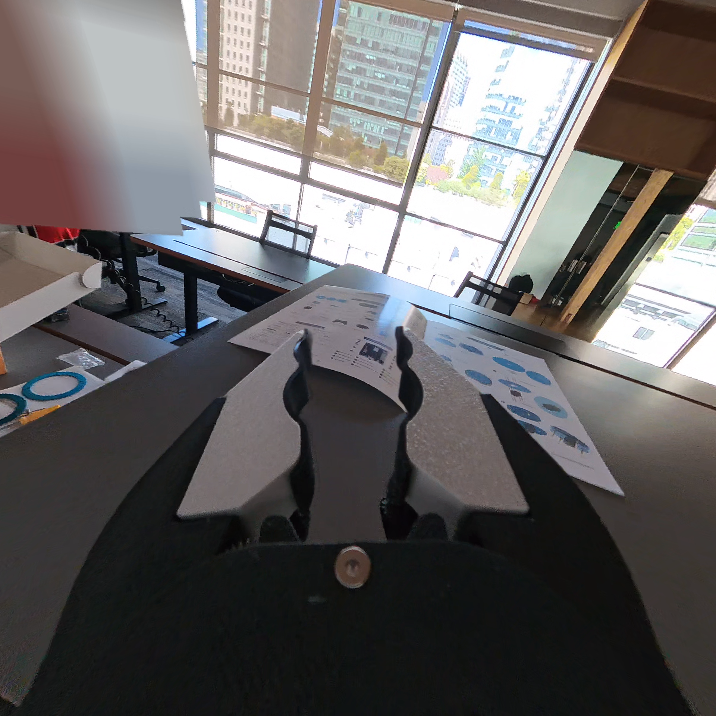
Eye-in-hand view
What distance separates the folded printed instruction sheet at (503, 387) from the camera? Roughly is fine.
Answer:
0.4 metres.
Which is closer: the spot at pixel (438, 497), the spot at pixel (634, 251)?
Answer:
The spot at pixel (438, 497).
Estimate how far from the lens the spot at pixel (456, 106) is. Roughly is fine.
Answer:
2.9 metres.
